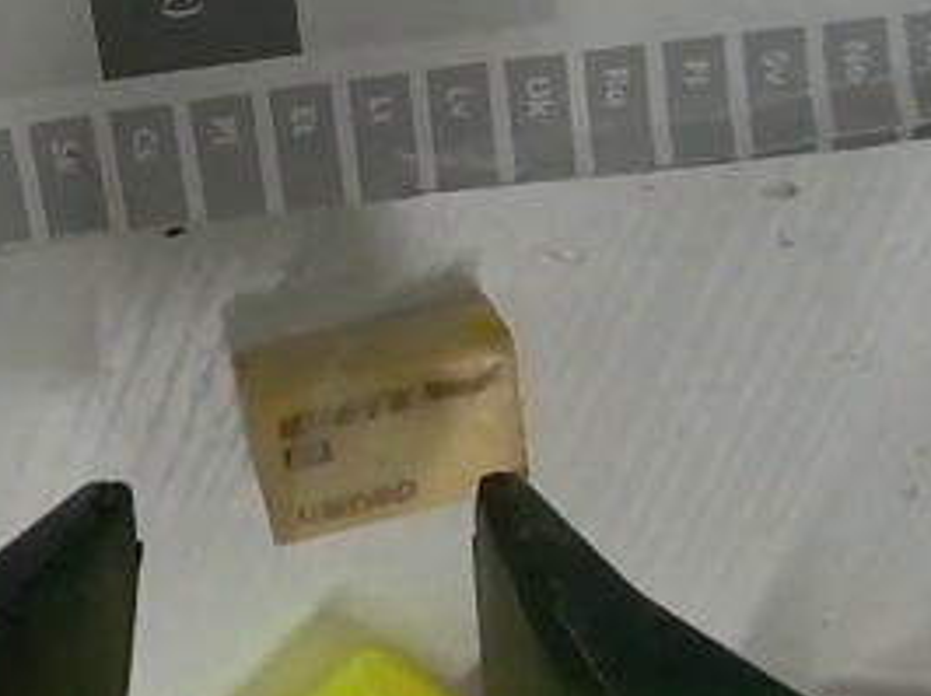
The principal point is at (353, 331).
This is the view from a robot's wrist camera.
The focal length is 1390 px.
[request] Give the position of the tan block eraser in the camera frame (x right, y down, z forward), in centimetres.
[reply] (0.3, 1.0, 16.2)
